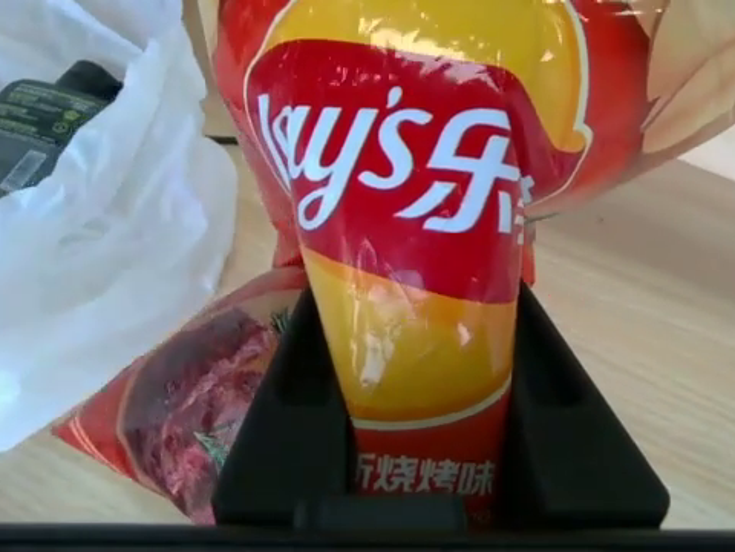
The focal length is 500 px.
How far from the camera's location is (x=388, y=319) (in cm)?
6.8

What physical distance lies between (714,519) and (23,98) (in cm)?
46.7

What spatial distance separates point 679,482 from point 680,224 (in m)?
0.222

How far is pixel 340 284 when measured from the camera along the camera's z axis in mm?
69

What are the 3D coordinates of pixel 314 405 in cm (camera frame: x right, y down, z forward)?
(-0.8, 2.0, 7.6)

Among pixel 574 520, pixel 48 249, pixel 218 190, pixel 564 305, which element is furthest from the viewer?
pixel 564 305

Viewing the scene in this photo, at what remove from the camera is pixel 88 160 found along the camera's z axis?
0.191 m

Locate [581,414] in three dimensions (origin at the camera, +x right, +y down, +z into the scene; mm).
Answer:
(32, 21, 73)

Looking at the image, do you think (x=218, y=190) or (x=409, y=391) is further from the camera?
(x=218, y=190)

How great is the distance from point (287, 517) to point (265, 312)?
50 millimetres

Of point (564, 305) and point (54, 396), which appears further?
point (564, 305)

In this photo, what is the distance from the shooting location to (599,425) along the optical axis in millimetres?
72

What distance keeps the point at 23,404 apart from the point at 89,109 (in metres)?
0.198

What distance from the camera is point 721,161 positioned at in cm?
40.9

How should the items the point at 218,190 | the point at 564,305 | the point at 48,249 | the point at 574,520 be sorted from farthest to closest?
the point at 564,305, the point at 218,190, the point at 48,249, the point at 574,520

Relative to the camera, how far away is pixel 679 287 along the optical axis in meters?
0.369

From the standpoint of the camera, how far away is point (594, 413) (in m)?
0.073

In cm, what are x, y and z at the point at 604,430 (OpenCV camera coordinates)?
(3.4, 2.2, 7.1)

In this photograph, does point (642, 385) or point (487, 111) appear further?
point (642, 385)

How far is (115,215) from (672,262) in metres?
0.386

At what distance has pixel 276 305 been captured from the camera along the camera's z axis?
0.106m

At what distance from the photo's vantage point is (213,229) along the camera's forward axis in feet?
0.789

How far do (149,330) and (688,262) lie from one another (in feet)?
1.275
